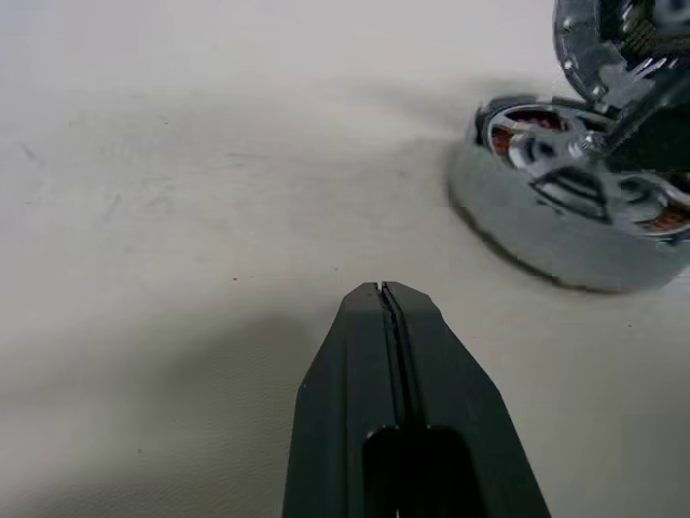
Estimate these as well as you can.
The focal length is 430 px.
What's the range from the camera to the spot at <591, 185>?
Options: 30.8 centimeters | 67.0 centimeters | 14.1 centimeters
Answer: 14.1 centimeters
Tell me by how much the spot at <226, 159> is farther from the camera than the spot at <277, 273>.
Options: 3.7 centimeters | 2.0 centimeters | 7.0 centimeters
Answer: 3.7 centimeters
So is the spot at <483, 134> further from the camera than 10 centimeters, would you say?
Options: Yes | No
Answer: Yes
